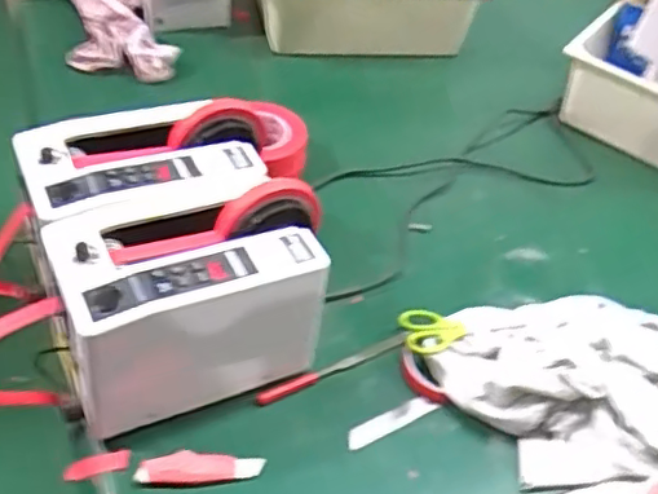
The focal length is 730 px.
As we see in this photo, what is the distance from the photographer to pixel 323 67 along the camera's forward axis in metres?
1.098

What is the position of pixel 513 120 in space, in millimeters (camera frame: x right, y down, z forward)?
(278, -190, 1101)

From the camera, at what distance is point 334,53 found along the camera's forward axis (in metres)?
1.148

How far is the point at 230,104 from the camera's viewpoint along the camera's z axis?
0.726 meters

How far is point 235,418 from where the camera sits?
652 mm

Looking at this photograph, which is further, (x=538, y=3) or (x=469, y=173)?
(x=538, y=3)

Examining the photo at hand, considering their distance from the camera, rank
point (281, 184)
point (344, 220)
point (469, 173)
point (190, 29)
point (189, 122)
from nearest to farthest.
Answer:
point (281, 184), point (189, 122), point (344, 220), point (469, 173), point (190, 29)

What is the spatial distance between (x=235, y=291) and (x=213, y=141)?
191mm

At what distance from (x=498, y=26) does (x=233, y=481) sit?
3.888 ft

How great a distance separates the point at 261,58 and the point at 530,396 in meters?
0.683

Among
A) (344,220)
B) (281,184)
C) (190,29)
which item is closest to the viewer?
(281,184)

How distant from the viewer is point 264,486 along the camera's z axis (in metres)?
0.613

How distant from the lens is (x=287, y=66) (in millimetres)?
1094

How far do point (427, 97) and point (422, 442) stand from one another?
0.623 m

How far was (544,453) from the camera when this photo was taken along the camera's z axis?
66.2cm

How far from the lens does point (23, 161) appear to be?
65.8cm

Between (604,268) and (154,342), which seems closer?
(154,342)

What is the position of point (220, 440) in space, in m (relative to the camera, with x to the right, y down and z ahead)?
(-0.094, 0.167, 0.631)

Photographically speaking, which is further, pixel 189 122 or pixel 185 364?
pixel 189 122

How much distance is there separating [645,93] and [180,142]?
64.1 centimetres

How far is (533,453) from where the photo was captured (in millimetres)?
663

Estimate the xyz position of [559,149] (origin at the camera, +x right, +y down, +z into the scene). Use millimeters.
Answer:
(344, -146, 1093)

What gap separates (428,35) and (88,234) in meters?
0.759
